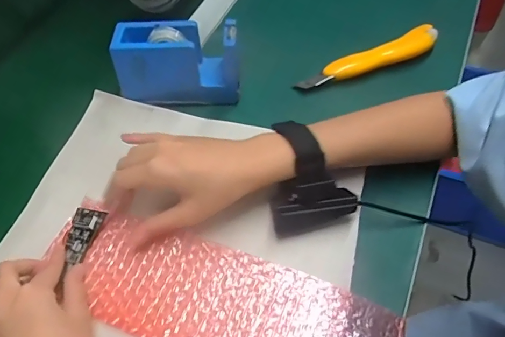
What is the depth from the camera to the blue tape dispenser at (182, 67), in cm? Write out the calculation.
Opposite edges: (112, 61), (238, 61)
Real size across the line of sight ~ 13.7 cm
Size in pixels = 238 - 112 = 126 px
Focal length ~ 420 px
Depth = focal length * real size / size in pixels = 420 * 13.7 / 126 = 45.7 cm
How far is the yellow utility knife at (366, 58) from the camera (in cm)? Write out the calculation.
Opposite edges: (296, 89), (438, 31)
Real size across the line of sight ~ 17.4 cm
Size in pixels = sqrt((438 - 296)**2 + (89 - 31)**2) = 153 px
Depth = focal length * real size / size in pixels = 420 * 17.4 / 153 = 47.8 cm
